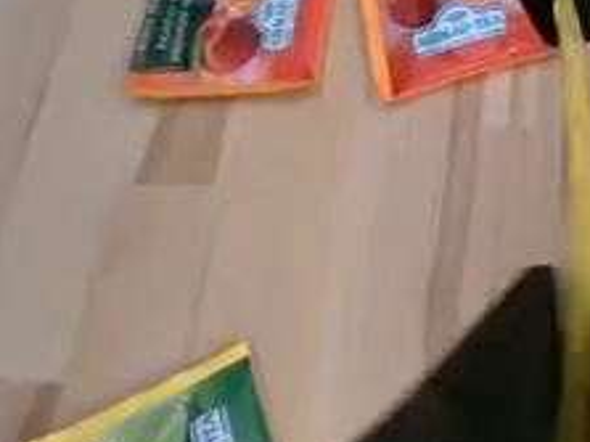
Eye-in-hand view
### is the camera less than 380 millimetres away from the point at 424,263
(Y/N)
Y

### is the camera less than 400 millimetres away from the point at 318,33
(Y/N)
Y

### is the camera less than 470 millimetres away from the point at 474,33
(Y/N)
Y

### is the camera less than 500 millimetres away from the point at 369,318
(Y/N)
Y

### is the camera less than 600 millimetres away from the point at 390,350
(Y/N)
Y

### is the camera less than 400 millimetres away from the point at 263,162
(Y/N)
Y

